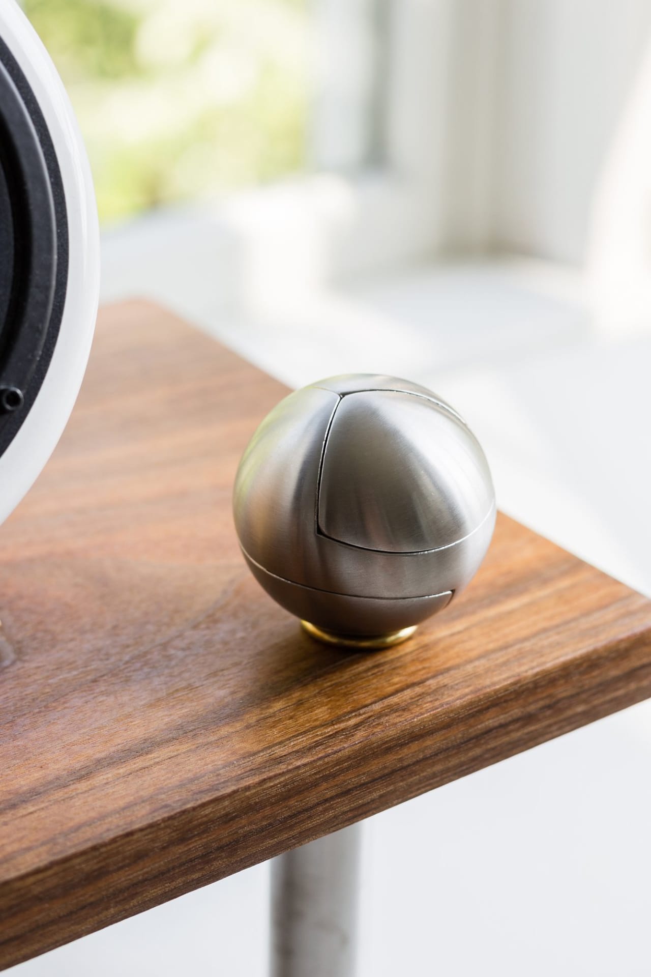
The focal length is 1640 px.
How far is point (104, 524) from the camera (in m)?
0.377
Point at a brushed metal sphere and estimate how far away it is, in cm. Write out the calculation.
Position in the image: (364, 503)
Edges: (343, 376), (384, 634)
Apparent span = sqrt((384 - 343)^2 + (634 - 376)^2) = 261 px
Real span ≈ 4.9 cm
Distance from the camera = focal length * real span / apparent span = 1640 * 4.9 / 261 = 30.8 cm
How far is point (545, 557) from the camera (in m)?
0.362
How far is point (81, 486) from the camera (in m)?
0.395
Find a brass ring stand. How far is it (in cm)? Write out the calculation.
Position in the image: (358, 638)
Edges: (303, 629), (410, 637)
Apparent span = sqrt((410 - 303)^2 + (637 - 629)^2) = 107 px
Real span ≈ 2.1 cm
Distance from the camera = focal length * real span / apparent span = 1640 * 2.1 / 107 = 32.2 cm
